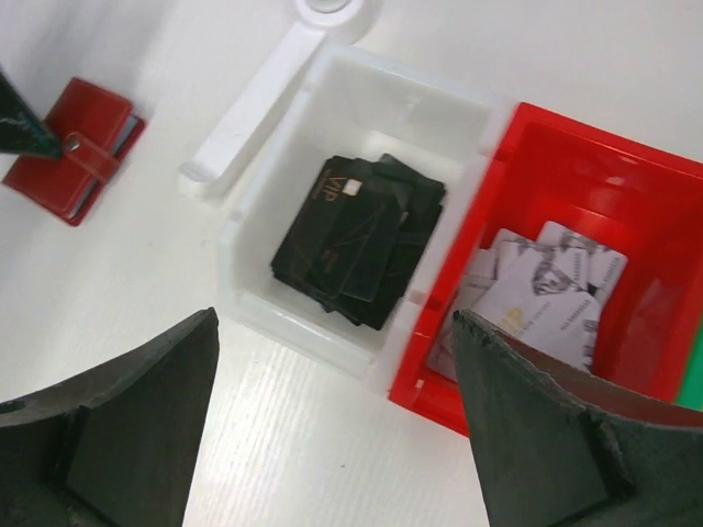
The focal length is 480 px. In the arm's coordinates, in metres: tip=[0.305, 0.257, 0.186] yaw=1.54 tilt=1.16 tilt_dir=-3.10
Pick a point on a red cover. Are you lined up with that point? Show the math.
Red cover: at (64, 181)
Where the gripper would land if lowered vertically: (371, 352)
Offset right in the picture ≈ -0.236 m
Offset up in the picture ≈ 0.132 m
Picture right, in the arm's axes = (cos(yaw), sin(yaw)) = (cos(1.54), sin(1.54)) = (0.031, 1.000)
Picture up, in the arm's axes = (-sin(yaw), cos(yaw)) = (-1.000, 0.031)
Move = offset right · picture right + offset up · picture up = -0.236 · (0.031, 1.000) + 0.132 · (-1.000, 0.031) = (-0.139, -0.232) m
Target = tip + move = (0.305, 0.257) + (-0.139, -0.232) = (0.166, 0.025) m
Length of the move = √((-0.139)² + (-0.232)²) = 0.270 m
Lined up (within 0.02 m)? 0.270 ≥ 0.02, so no
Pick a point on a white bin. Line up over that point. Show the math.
White bin: at (370, 109)
Where the gripper would land if lowered vertically: (371, 352)
Offset right in the picture ≈ 0.001 m
Offset up in the picture ≈ 0.164 m
Picture right, in the arm's axes = (cos(yaw), sin(yaw)) = (cos(1.54), sin(1.54)) = (0.031, 1.000)
Picture up, in the arm's axes = (-sin(yaw), cos(yaw)) = (-1.000, 0.031)
Move = offset right · picture right + offset up · picture up = 0.001 · (0.031, 1.000) + 0.164 · (-1.000, 0.031) = (-0.164, 0.006) m
Target = tip + move = (0.305, 0.257) + (-0.164, 0.006) = (0.141, 0.263) m
Length of the move = √((-0.164)² + 0.006²) = 0.164 m
Already lined up (within 0.02 m)? 0.164 ≥ 0.02, so no
